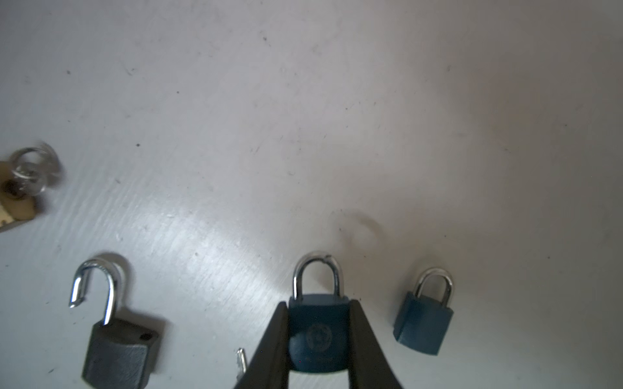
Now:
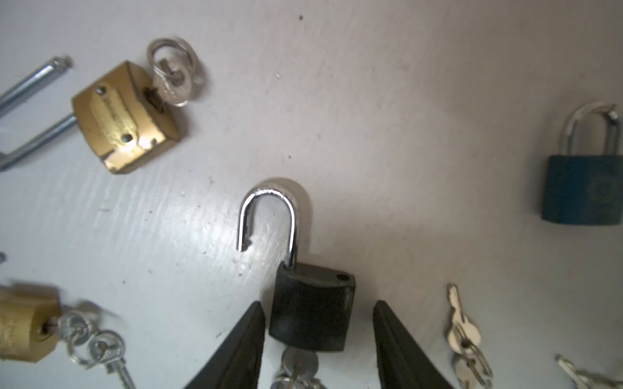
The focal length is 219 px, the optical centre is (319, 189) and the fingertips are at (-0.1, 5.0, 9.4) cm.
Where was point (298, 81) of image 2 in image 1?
[132, 187]
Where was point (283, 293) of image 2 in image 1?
[94, 347]
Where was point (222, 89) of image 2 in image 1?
[75, 184]
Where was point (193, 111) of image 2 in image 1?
[51, 195]
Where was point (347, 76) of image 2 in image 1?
[169, 188]
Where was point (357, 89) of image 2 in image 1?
[175, 198]
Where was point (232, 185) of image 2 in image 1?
[76, 253]
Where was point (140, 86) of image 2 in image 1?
[4, 179]
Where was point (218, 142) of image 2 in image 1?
[67, 220]
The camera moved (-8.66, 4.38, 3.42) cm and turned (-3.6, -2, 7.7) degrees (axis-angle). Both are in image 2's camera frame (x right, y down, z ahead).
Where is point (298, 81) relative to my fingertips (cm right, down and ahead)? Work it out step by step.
Same point in image 1: (132, 187)
Lens distortion: small
Corrected for the turn = (132, 187) rotated by (3.6, 2, -7.7) degrees = (145, 197)
Shift in x = 145 - 298 = -153 px
Pixels from centre = 145 - 319 = -174 px
Depth = (focal length * move right - pixels from centre * move ahead) / shift = (219 * (-8.66) - (-174) * 3.42) / (-153) = (-1896.54 - (-595.08)) / (-153) = -1301.46 / (-153) = 8.5 cm
Right of the camera: about -0.8 cm
Down from the camera: about -3.9 cm
Offset = (right, down, depth) - fingertips = (-0.8, -3.9, 8.5) - (-0.1, 5.0, 9.4) = (-0.7, -8.9, -0.9) cm
Would the fingertips close on that exact spot? no
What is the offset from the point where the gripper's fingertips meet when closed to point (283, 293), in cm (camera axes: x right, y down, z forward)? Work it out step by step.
Same point in image 1: (94, 347)
Lens distortion: small
Corrected for the turn = (94, 347) rotated by (3.6, 2, -7.7) degrees = (139, 348)
Shift in x = 139 - 283 = -144 px
Pixels from centre = 139 - 319 = -180 px
Depth = (focal length * move right - pixels from centre * move ahead) / shift = (219 * (-8.66) - (-180) * 3.42) / (-144) = (-1896.54 - (-615.6)) / (-144) = -1280.94 / (-144) = 8.9 cm
Right of the camera: about -1.5 cm
Down from the camera: about 4.0 cm
Offset = (right, down, depth) - fingertips = (-1.5, 4.0, 8.9) - (-0.1, 5.0, 9.4) = (-1.4, -1.0, -0.5) cm
Would the fingertips close on that exact spot? maybe
